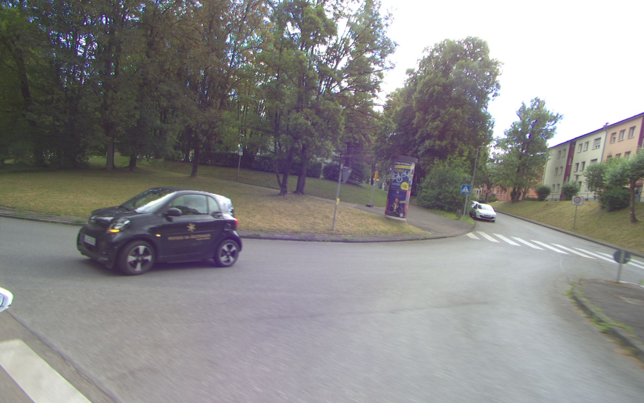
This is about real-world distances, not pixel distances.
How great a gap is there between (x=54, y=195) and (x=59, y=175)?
995cm

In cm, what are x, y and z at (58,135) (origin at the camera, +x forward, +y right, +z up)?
(2301, -1843, 502)

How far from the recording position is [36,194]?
1346 centimetres

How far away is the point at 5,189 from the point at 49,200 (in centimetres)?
342

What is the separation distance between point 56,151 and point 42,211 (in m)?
15.0

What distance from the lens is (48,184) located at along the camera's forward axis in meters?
16.8

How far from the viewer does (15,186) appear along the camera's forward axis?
1534cm

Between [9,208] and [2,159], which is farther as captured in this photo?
[2,159]

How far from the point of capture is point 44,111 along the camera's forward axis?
1964 centimetres

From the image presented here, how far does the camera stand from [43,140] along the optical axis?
22.8 m

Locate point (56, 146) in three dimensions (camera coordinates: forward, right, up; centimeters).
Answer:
(2299, -1851, 427)

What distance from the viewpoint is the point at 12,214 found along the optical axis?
10.7 m

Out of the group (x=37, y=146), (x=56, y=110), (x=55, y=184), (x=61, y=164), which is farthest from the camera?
(x=37, y=146)

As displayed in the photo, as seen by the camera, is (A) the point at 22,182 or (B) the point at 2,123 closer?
(A) the point at 22,182

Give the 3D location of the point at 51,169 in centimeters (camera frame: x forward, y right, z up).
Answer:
(2519, -2068, 304)

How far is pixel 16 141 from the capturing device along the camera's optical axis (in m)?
21.6

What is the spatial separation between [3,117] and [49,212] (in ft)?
47.4

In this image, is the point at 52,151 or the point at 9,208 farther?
the point at 52,151

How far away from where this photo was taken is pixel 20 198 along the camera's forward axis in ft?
42.6

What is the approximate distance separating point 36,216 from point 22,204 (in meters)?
2.30

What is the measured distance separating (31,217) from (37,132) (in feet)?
55.1

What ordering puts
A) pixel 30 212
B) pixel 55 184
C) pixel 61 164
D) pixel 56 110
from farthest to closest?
pixel 61 164, pixel 56 110, pixel 55 184, pixel 30 212

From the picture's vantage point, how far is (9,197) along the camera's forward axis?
42.7 feet
